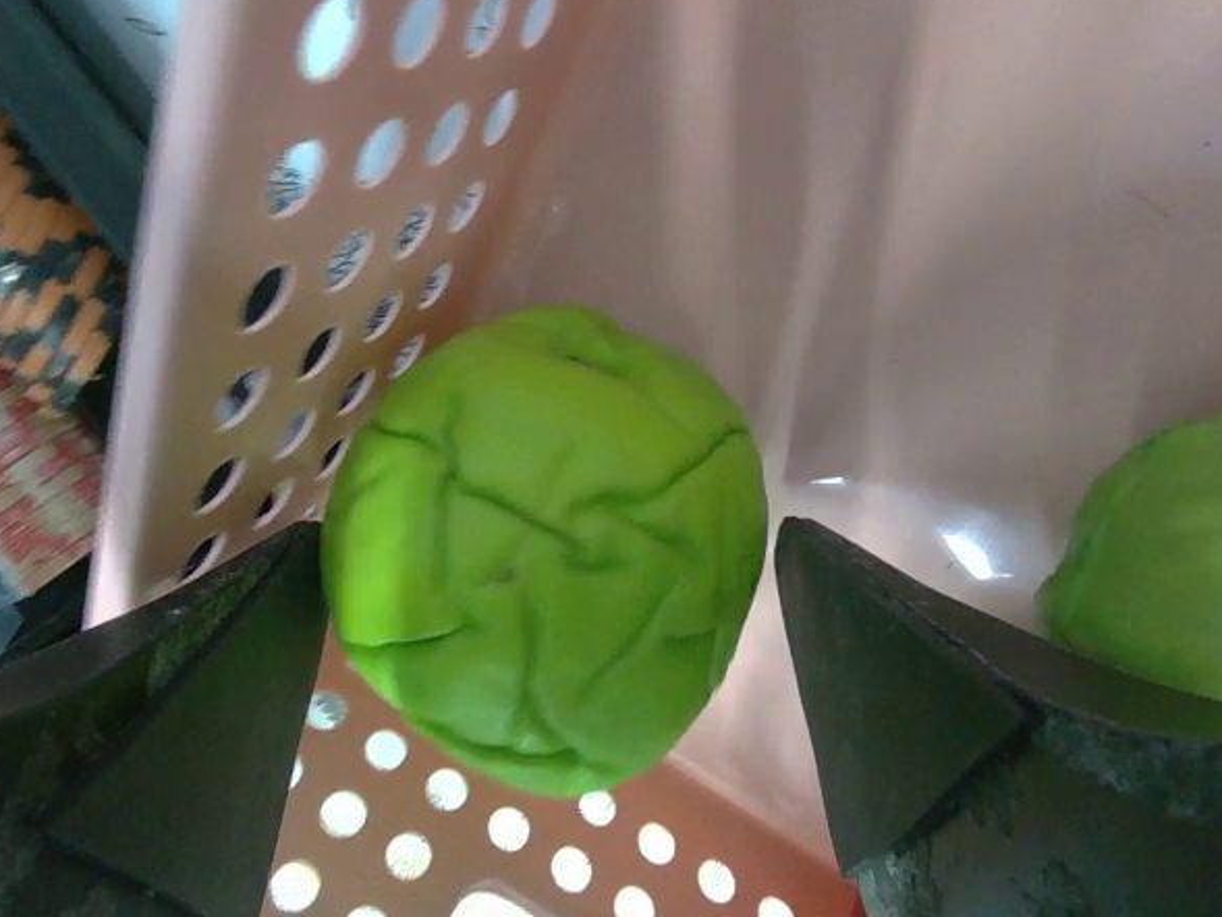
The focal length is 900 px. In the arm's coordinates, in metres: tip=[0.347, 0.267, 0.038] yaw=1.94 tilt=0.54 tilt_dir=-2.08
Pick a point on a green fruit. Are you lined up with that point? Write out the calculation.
Green fruit: pixel (546, 517)
Where the gripper would land: (553, 539)
Gap right in the image ≈ 0.009 m
Gap up in the image ≈ 0.019 m
Image right, in the arm's axes = (cos(yaw), sin(yaw)) = (cos(1.94), sin(1.94)) = (-0.361, 0.933)
Image up, in the arm's axes = (-sin(yaw), cos(yaw)) = (-0.933, -0.361)
Move = gap right × image right + gap up × image up = 0.009 × (-0.361, 0.933) + 0.019 × (-0.933, -0.361) = (-0.021, 0.002) m
New position = tip + move = (0.347, 0.267) + (-0.021, 0.002) = (0.326, 0.269) m
Length of the move = √((-0.021)² + 0.002²) = 0.021 m
Lined up (within 0.02 m)? 0.021 ≥ 0.02, so no
